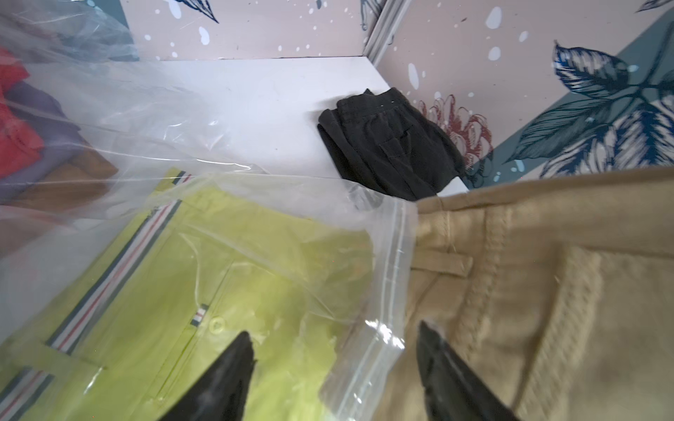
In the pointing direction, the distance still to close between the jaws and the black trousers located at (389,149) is 38.8 cm.
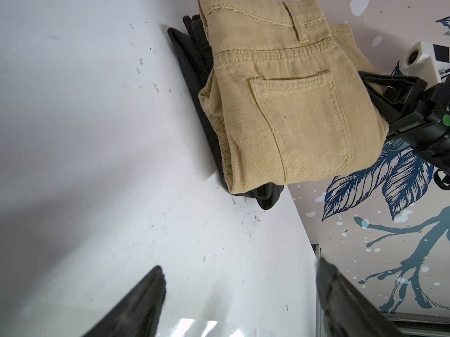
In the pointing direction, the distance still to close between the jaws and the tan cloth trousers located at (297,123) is 14.3 cm.
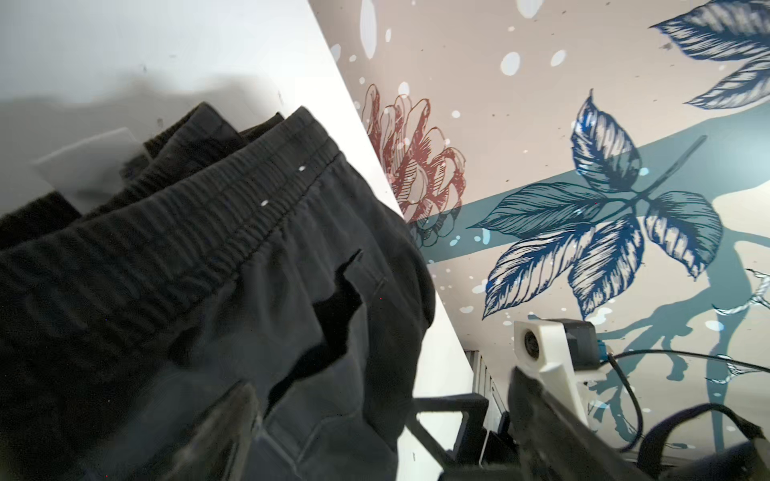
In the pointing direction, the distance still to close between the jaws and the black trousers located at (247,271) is 4.7 cm.
